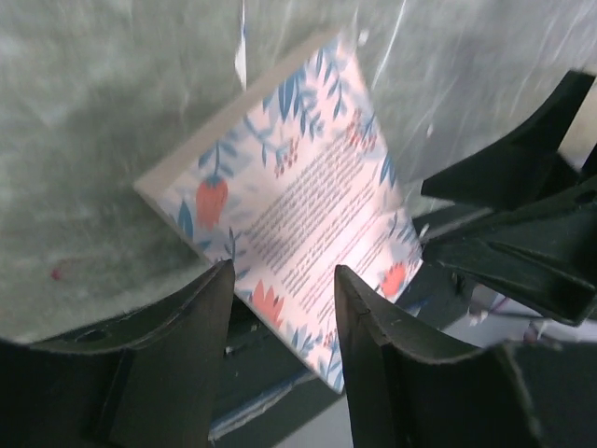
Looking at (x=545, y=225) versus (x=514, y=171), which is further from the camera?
(x=514, y=171)

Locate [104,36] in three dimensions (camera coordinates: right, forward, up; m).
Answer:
(-0.074, 0.139, 0.073)

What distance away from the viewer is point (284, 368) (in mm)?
265

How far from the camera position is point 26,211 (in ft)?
0.460

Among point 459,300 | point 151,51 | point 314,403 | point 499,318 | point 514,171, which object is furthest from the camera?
point 499,318

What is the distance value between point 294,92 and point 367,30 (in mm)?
86

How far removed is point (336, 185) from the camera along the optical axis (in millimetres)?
211

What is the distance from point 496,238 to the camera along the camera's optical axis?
183 millimetres

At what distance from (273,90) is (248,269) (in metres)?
0.087

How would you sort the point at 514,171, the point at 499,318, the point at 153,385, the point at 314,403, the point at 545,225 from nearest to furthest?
1. the point at 153,385
2. the point at 545,225
3. the point at 514,171
4. the point at 314,403
5. the point at 499,318

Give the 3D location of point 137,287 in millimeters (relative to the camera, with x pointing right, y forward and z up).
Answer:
(-78, 179, -30)

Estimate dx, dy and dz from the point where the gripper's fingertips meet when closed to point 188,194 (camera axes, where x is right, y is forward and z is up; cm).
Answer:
(-4.0, 0.4, 3.1)

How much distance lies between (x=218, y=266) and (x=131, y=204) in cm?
6.1

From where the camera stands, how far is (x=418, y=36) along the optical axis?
0.827 ft

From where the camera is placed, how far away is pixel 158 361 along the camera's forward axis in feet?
0.229

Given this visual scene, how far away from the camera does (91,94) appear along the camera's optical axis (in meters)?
0.142

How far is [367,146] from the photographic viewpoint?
0.219 meters

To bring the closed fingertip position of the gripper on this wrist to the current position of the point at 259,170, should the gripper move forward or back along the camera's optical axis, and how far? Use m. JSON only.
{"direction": "forward", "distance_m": 0.024}

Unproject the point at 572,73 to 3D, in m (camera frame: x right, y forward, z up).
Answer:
(0.174, 0.228, 0.097)

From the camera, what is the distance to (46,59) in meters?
0.130

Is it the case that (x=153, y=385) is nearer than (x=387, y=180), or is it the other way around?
(x=153, y=385)

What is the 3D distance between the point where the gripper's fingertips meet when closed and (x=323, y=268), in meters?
0.078

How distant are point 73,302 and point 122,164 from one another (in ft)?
0.216

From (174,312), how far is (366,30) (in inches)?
8.08

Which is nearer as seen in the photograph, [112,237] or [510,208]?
[112,237]

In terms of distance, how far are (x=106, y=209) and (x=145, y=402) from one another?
116 millimetres

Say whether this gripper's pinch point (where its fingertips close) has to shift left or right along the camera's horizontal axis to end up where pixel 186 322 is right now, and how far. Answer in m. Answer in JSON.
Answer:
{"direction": "left", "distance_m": 0.020}
